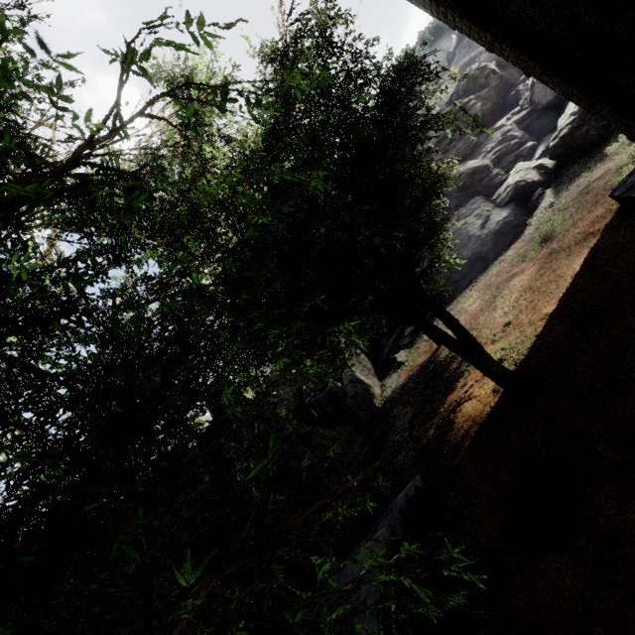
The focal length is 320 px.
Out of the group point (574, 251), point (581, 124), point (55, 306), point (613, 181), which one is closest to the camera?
point (55, 306)

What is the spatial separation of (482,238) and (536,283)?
8.38 meters

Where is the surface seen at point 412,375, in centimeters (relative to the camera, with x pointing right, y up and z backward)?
(506, -310, -1695)

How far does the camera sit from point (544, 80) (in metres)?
11.3

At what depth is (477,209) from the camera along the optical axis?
66.7ft

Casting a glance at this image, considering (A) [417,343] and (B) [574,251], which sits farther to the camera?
(A) [417,343]

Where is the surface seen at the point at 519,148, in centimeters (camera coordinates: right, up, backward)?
(1349, 1131, -2122)

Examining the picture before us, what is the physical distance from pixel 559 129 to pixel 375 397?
1763 centimetres

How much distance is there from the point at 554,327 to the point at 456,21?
11.2 metres

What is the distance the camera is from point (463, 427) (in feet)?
31.3

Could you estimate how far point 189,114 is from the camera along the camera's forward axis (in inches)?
45.5

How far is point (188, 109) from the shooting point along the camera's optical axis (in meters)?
1.15

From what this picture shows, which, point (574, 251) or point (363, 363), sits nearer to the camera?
point (574, 251)

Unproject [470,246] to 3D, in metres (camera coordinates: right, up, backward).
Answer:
(9.60, 4.44, -19.89)

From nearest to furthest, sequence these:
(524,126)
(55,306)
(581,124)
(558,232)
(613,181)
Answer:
(55,306)
(613,181)
(558,232)
(581,124)
(524,126)

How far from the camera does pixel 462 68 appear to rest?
42.1 metres

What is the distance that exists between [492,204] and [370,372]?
13.3 meters

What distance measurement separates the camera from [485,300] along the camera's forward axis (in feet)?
50.2

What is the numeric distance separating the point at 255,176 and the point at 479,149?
89.1 feet

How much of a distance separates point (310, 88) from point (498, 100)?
30.8 metres

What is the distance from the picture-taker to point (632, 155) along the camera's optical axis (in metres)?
12.2

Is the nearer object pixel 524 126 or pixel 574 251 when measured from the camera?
pixel 574 251

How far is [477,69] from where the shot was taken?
2412 cm
